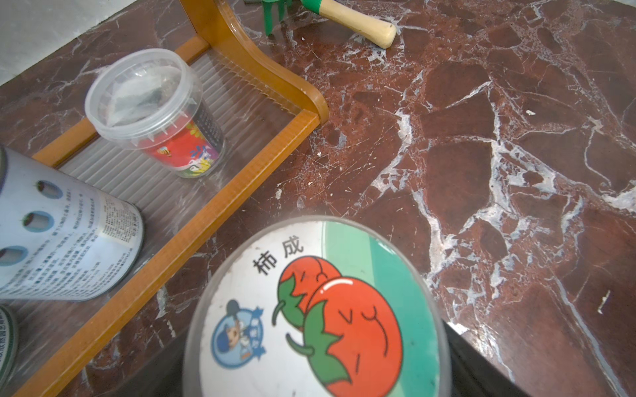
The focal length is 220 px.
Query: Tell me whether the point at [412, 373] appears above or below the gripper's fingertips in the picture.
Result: The point at [412, 373] appears below the gripper's fingertips in the picture.
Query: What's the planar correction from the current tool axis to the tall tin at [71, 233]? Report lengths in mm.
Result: It needs 143 mm left and 12 mm up.
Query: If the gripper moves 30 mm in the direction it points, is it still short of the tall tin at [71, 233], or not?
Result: yep
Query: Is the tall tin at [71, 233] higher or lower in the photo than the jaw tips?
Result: In the photo, the tall tin at [71, 233] appears higher than the jaw tips.
